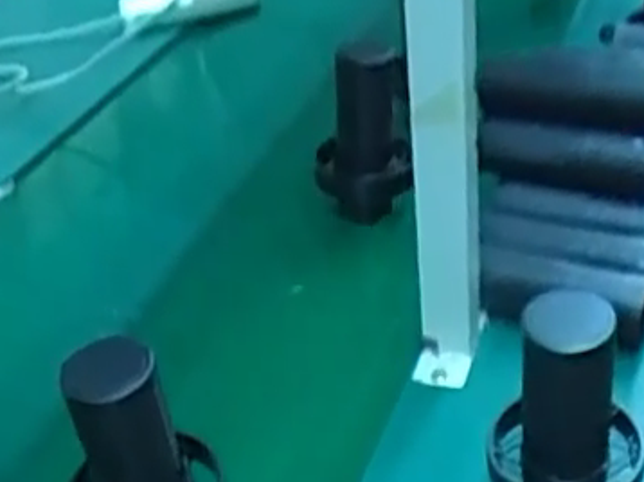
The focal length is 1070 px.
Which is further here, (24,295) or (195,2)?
(195,2)

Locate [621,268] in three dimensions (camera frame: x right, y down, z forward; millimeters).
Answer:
(239, 22, 842)

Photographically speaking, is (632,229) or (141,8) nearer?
(632,229)

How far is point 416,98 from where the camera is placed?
2.453ft

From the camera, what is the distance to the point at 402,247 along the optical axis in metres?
1.108

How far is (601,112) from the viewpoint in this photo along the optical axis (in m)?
0.935

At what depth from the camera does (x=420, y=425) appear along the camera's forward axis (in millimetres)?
802

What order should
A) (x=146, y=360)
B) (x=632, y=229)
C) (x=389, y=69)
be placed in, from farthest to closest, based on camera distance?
(x=389, y=69) > (x=632, y=229) > (x=146, y=360)

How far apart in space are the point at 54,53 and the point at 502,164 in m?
0.736

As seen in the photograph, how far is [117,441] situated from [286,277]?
1.567 feet

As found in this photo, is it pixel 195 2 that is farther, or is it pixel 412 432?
pixel 195 2

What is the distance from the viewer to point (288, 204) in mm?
1022

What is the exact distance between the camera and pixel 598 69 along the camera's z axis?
0.956 meters

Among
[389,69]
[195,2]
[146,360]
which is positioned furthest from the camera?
[195,2]

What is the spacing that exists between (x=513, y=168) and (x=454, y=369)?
0.214m

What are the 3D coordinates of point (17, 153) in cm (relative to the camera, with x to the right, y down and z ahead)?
(-42.6, -12.1, 154.4)

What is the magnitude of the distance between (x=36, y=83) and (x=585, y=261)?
858 mm

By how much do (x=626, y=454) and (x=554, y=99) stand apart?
36.9 cm

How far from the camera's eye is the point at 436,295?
101.4cm

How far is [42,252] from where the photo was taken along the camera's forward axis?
1.095m

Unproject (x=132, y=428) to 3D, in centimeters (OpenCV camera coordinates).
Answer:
(-11.1, 11.1, 63.4)

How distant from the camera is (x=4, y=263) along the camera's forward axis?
1.099m

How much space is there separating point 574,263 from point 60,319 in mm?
536
